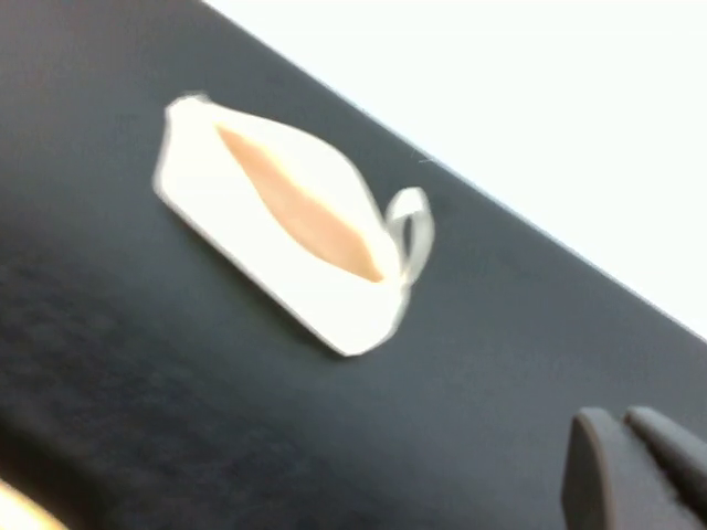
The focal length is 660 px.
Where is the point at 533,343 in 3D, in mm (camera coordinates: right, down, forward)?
(162, 61, 571)

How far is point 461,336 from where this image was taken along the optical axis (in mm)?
551

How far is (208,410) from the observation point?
1.527 ft

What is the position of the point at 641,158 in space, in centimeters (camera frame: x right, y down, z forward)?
(25.4, -9.8, 57.3)

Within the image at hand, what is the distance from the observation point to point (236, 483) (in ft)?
1.50

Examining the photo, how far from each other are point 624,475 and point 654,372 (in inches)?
22.46

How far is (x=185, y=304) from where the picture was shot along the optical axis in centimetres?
48.1

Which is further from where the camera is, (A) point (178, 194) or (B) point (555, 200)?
(B) point (555, 200)

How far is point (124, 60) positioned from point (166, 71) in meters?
0.03

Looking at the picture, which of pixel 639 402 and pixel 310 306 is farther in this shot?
pixel 639 402

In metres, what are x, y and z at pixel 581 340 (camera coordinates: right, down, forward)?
(0.209, 0.060, 0.589)

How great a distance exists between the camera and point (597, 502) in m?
0.10

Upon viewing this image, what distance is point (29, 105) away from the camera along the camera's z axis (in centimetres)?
48.5

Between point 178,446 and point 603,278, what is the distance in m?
0.41

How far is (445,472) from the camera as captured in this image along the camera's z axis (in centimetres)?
51.0

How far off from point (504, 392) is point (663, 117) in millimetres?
258

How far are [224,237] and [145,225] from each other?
5.8cm

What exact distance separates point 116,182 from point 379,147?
224mm

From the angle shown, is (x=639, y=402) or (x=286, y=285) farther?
(x=639, y=402)

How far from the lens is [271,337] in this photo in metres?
0.50

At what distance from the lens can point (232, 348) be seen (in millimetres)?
484
